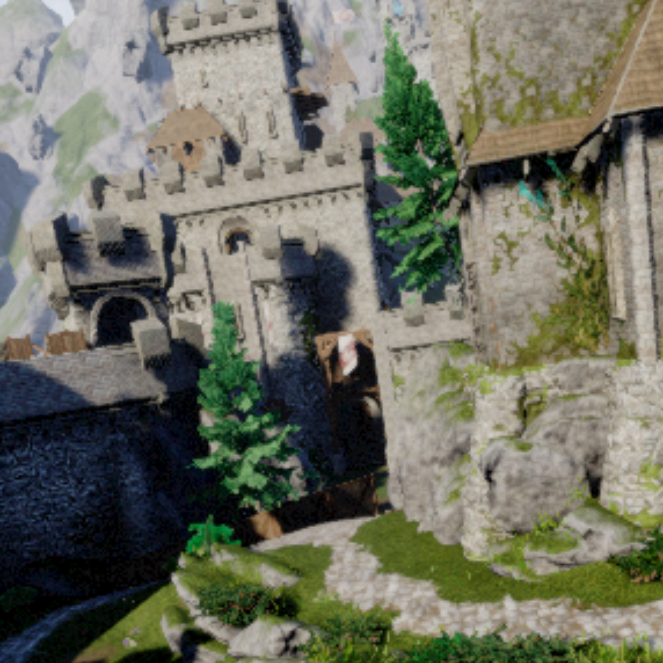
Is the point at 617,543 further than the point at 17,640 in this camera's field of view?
No

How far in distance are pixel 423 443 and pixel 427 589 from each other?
318 inches

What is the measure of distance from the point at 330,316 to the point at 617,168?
39529mm

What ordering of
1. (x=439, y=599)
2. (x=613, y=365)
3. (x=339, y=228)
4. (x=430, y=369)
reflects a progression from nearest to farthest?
(x=439, y=599), (x=613, y=365), (x=430, y=369), (x=339, y=228)

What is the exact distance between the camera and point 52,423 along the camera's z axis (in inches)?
1335

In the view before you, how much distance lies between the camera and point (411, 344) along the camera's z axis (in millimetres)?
50868

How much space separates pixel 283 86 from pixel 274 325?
82.4 feet

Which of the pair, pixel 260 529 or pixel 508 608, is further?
pixel 260 529

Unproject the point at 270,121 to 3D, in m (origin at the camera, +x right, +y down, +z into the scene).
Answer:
(-5.32, -17.57, 70.40)

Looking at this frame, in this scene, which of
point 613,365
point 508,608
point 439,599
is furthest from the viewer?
point 613,365

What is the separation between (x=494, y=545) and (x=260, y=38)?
197 ft

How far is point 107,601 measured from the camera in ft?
96.0

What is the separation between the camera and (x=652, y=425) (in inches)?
680

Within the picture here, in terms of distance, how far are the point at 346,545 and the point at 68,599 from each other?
14.7m

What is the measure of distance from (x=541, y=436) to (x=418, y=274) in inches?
554

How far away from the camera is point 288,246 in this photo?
54.5 meters

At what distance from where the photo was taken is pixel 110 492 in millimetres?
35030

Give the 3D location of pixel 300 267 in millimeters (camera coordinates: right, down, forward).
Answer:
(-2185, -4039, 54927)

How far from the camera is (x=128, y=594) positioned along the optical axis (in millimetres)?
29583

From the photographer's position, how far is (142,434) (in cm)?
3593

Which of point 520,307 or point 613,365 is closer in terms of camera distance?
point 613,365

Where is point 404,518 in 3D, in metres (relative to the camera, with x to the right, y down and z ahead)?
(2.71, 6.98, 26.57)

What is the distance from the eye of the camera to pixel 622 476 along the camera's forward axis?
17351mm
